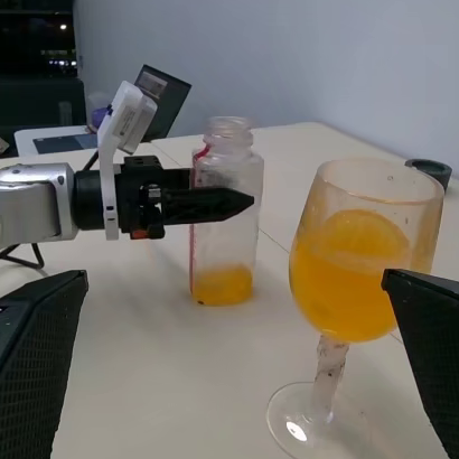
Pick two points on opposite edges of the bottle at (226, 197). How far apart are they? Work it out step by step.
Actual size: about 16.7 cm
Edge pixels: (223, 305), (229, 117)
Apparent size = sqrt((229 - 223)^2 + (305 - 117)^2) = 188 px
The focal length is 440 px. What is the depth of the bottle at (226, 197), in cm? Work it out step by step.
Depth = focal length * actual size / apparent size = 440 * 16.7 / 188 = 39.1 cm
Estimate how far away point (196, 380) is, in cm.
33.4
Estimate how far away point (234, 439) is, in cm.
29.1
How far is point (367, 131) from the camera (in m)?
0.815
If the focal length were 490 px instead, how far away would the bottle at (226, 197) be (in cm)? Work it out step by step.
Depth = focal length * actual size / apparent size = 490 * 16.7 / 188 = 43.5 cm
